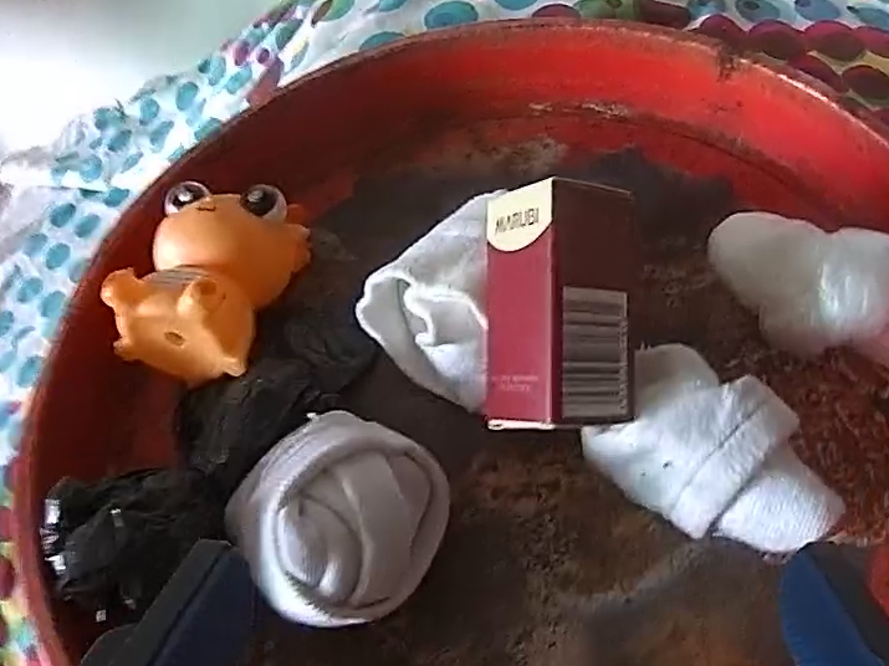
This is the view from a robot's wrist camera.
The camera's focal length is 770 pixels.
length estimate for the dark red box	61 millimetres
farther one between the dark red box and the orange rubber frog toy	The orange rubber frog toy
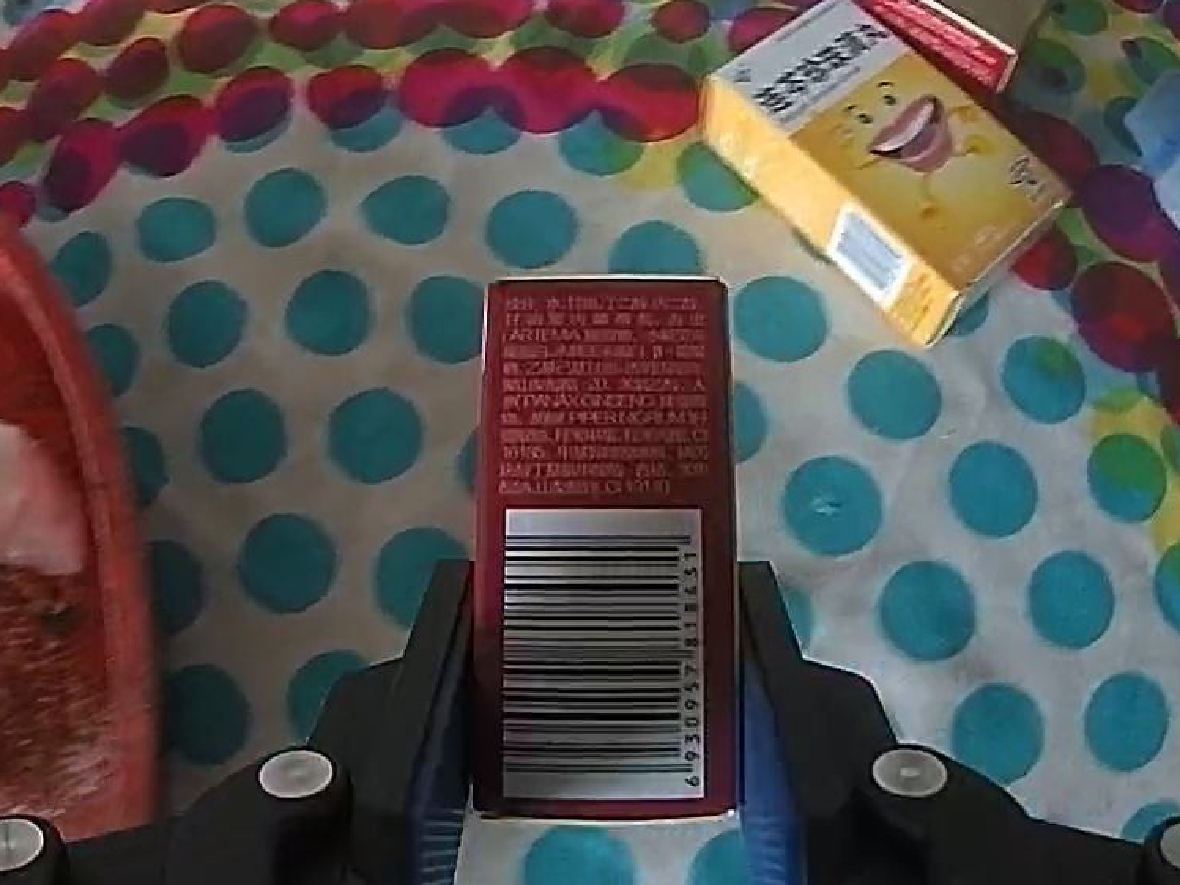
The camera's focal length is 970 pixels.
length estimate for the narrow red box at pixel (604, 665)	58 millimetres
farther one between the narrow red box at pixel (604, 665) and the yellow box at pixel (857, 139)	The yellow box
